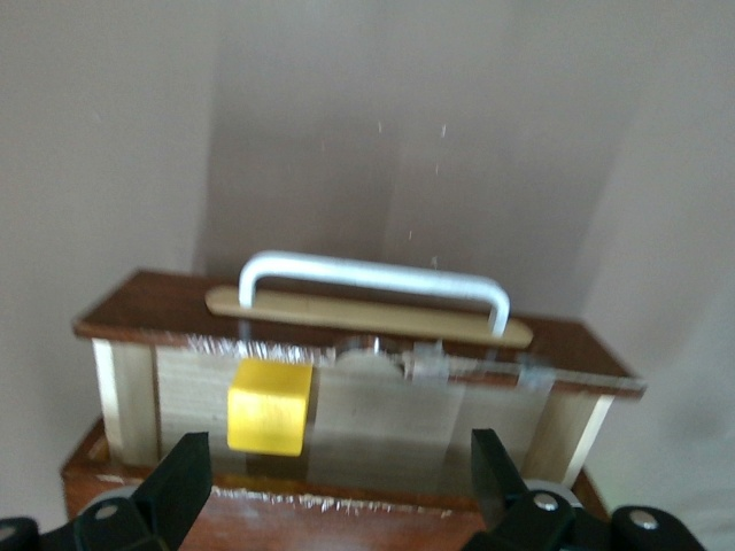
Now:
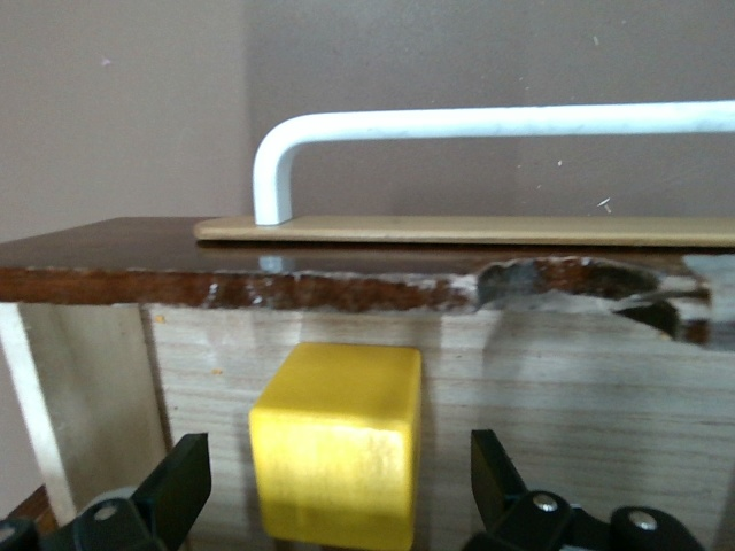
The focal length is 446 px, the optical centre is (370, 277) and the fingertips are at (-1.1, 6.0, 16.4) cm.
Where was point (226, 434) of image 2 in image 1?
[197, 394]
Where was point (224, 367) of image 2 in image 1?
[200, 360]
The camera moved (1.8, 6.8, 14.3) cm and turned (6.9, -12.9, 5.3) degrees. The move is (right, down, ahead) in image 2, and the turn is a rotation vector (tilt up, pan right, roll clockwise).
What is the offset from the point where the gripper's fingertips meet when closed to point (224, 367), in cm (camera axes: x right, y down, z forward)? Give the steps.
In image 1: (200, 360)
Lens distortion: small
With the camera's turn undone = (200, 360) rotated by (-6.9, 12.9, -5.3) degrees = (315, 422)
Shift in x = 315 − 224 = 91 px
Pixels from centre = 315 − 370 = -55 px
Depth = (focal length × move right − pixels from centre × move ahead) ÷ shift = (446 × 1.8 − (-55) × 14.3) ÷ 91 = (802.8 − (-786.5)) ÷ 91 = 1589.3 ÷ 91 = 17.5 cm
Right of the camera = (x − centre x) × depth ÷ focal length = (224 − 370) × 17.5 ÷ 446 = -5.7 cm
Down from the camera = (y − centre y) × depth ÷ focal length = (367 − 277) × 17.5 ÷ 446 = 3.5 cm
From the fingertips = (right, down, depth) − fingertips = (-5.7, 3.5, 17.5) − (-1.1, 6.0, 16.4) = (-4.6, -2.5, 1.1) cm
Would the fingertips close on that exact spot? no
